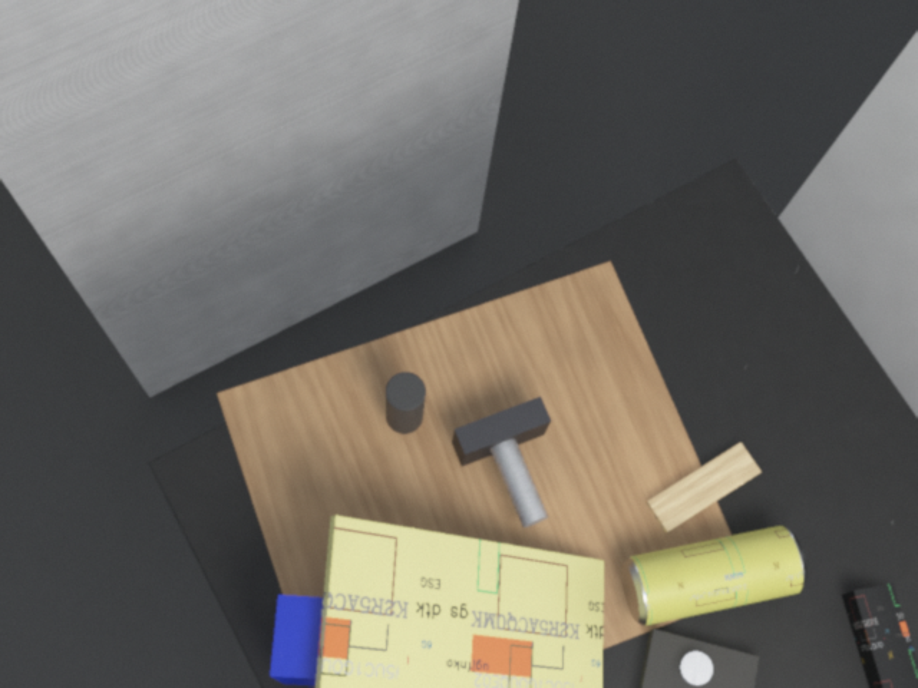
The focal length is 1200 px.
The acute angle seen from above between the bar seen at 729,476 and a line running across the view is 32°.
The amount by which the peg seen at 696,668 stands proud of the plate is 0.6 centimetres.
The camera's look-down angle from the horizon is 71°.
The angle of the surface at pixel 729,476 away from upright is 90°.
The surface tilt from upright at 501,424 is 90°.
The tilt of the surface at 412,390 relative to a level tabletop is 0°.
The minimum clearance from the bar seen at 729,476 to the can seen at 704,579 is 2.0 centimetres.
